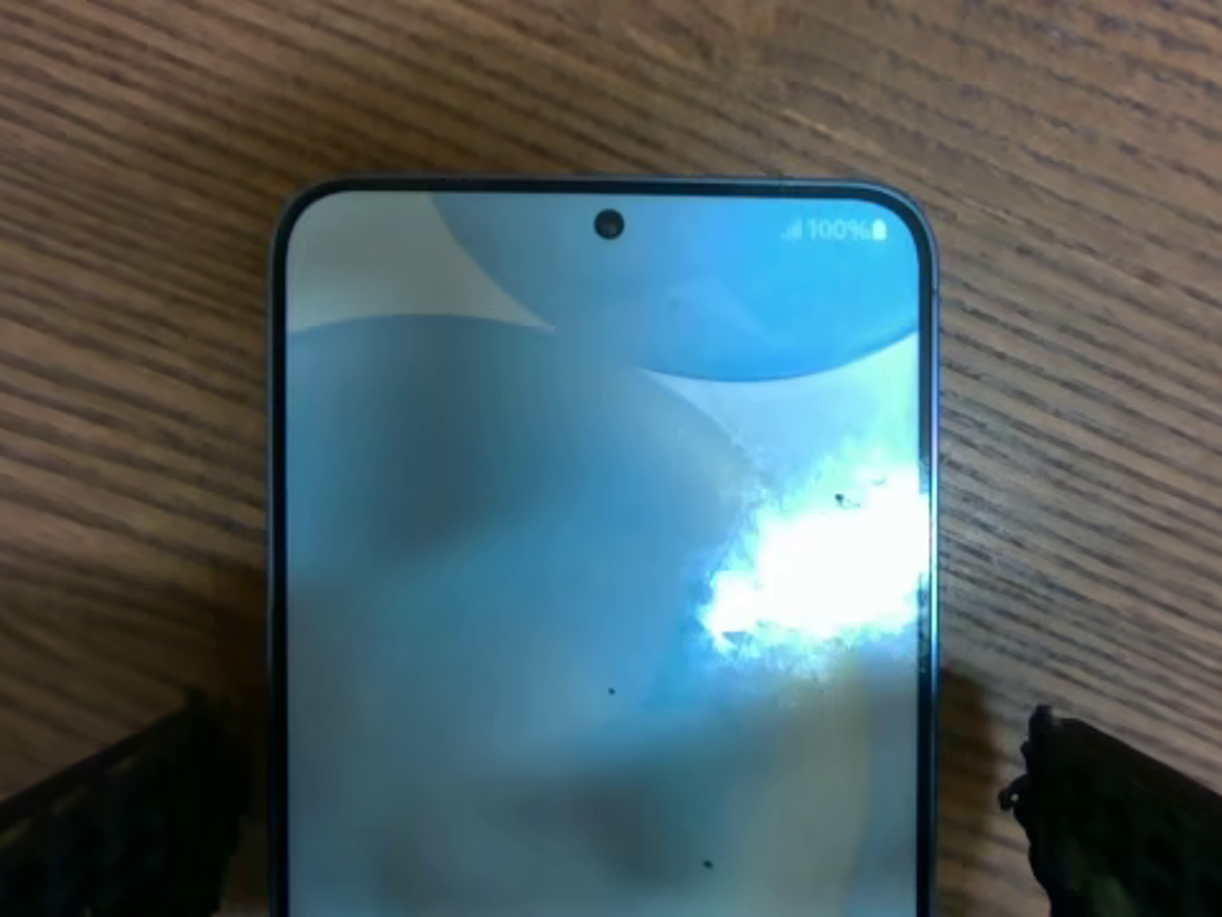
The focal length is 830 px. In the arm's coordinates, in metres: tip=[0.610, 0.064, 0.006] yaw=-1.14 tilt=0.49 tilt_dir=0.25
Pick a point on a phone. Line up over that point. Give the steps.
Phone: pixel (604, 365)
Where the gripper would land: (630, 752)
Offset right in the image ≈ -0.004 m
Offset up in the image ≈ 0.044 m
Image right, in the arm's axes = (cos(yaw), sin(yaw)) = (cos(-1.14), sin(-1.14)) = (0.418, -0.909)
Image up, in the arm's axes = (-sin(yaw), cos(yaw)) = (0.909, 0.418)
Move = offset right × image right + offset up × image up = -0.004 × (0.418, -0.909) + 0.044 × (0.909, 0.418) = (0.038, 0.022) m
New position = tip + move = (0.610, 0.064) + (0.038, 0.022) = (0.648, 0.086) m
Distance to move = √(0.038² + 0.022²) = 0.044 m
Lined up before the move (within 0.02 m)? 0.044 ≥ 0.02, so no
